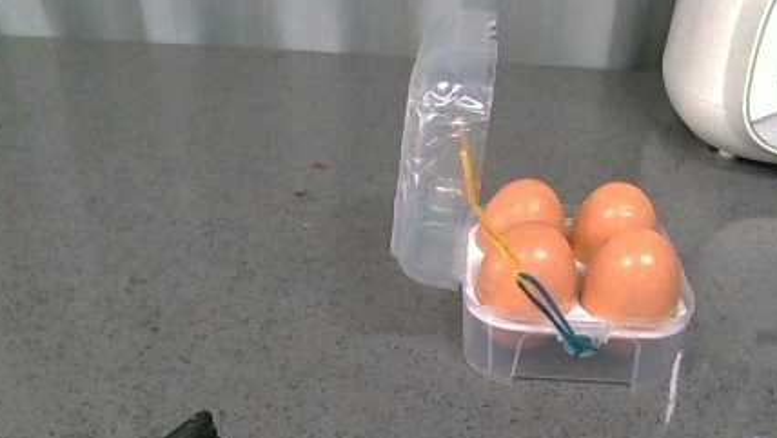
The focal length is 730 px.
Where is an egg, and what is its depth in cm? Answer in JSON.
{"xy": [636, 271], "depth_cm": 30.1}
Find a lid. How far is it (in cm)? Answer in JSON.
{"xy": [454, 75], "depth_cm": 26.2}
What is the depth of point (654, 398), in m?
0.315
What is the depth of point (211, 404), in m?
0.298
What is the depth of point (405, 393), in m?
0.309
